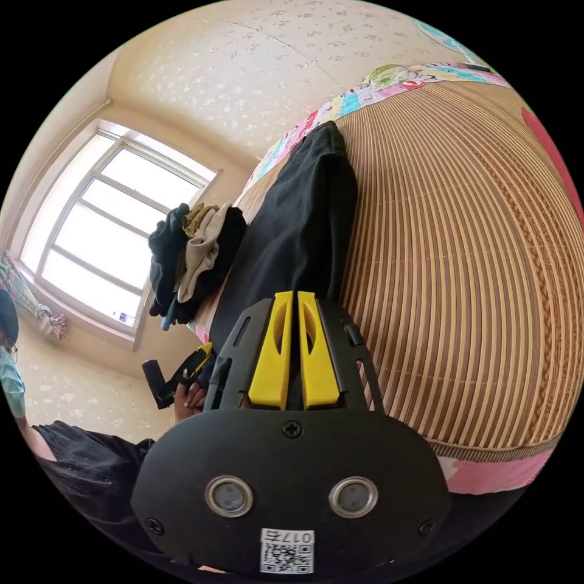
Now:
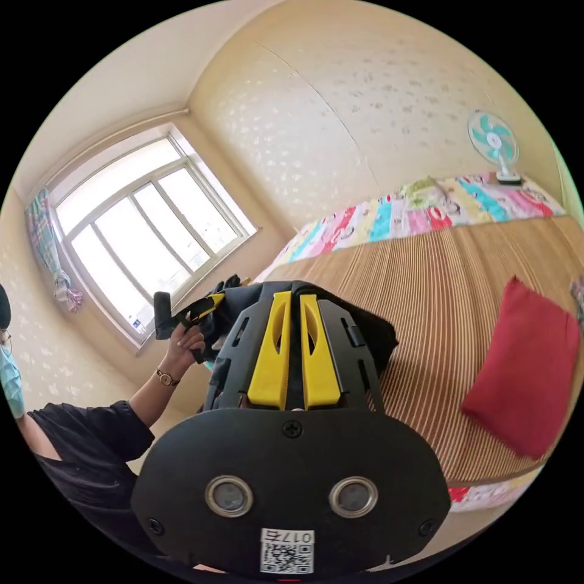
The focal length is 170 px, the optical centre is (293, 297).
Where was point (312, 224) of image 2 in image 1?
[274, 145]
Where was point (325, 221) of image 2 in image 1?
[288, 135]
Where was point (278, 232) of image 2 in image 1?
[240, 167]
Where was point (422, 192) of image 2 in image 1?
[387, 72]
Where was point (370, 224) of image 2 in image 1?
[337, 111]
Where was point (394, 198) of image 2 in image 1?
[358, 88]
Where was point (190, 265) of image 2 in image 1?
hidden
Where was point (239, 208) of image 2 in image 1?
[191, 160]
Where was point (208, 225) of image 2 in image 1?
[164, 189]
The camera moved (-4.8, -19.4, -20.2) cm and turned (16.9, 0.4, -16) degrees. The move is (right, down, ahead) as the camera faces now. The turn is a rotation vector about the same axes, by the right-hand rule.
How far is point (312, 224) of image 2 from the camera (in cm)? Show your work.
Match in image 1: (274, 145)
Lens distortion: too large to triangulate
Estimated depth ≈ 179.2 cm
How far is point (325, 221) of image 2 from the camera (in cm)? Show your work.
Match in image 1: (288, 135)
Lens distortion: too large to triangulate
Estimated depth ≈ 158.8 cm
